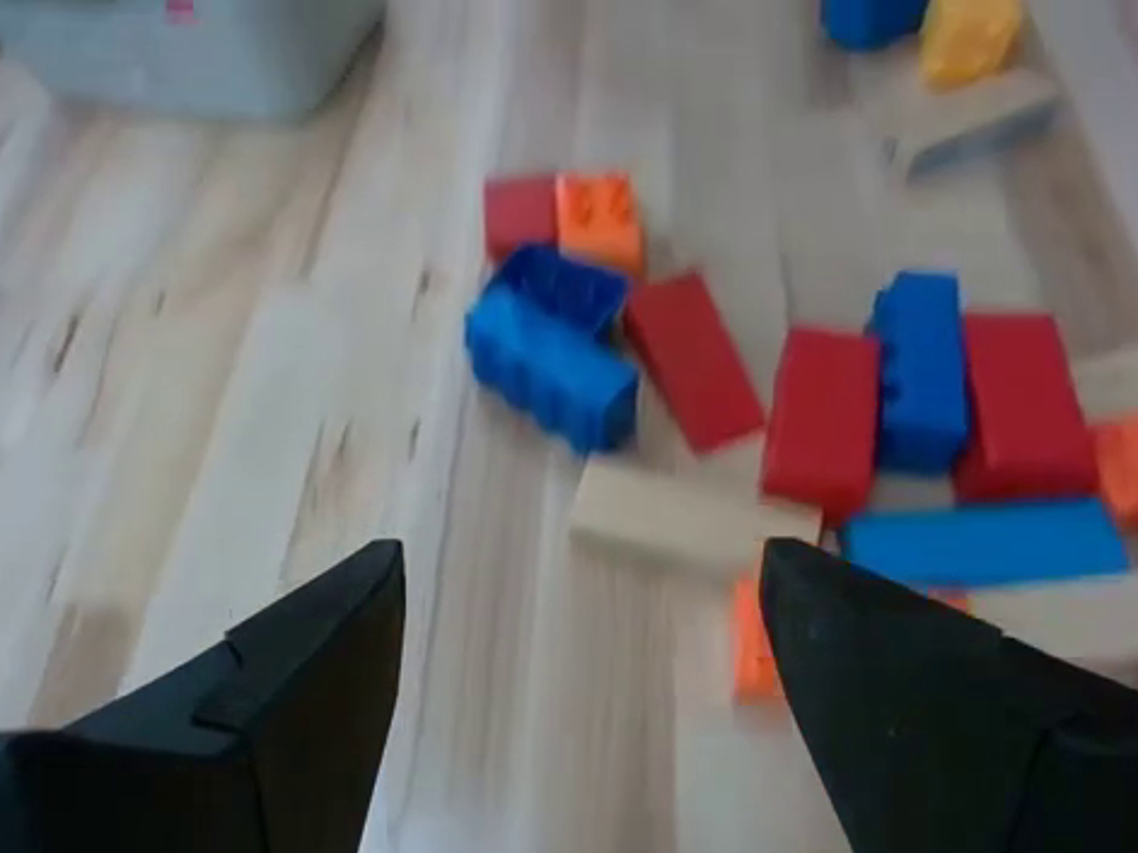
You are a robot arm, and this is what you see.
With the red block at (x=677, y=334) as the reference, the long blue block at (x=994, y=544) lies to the right in the picture.
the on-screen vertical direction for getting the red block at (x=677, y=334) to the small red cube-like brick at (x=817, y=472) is down
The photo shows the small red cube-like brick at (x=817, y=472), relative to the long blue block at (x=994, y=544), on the left.
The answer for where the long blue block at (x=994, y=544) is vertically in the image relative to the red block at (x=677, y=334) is down.
